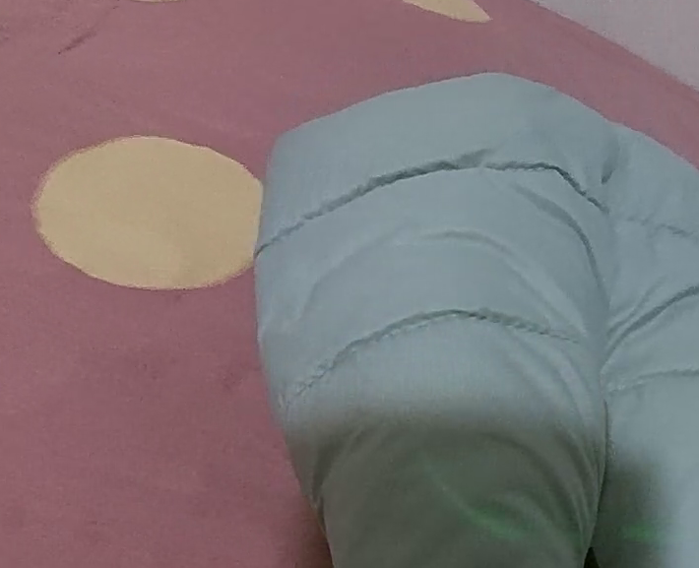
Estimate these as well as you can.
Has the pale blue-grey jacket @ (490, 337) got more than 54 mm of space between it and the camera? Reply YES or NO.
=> YES.
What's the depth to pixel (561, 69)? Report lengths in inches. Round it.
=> Along the camera's viewing axis, pixel (561, 69) is 20 in out.
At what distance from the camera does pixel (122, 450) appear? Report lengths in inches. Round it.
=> Seen from the camera, pixel (122, 450) lies at a depth of 7 in.
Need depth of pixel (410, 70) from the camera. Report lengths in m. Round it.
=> Relative to the camera, pixel (410, 70) sits at a depth of 0.40 m.
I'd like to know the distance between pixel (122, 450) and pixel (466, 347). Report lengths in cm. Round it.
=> A straight line from pixel (122, 450) to pixel (466, 347) would be 12 cm long.
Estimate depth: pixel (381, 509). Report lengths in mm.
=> Pixel (381, 509) lies at roughly 87 mm from the camera.
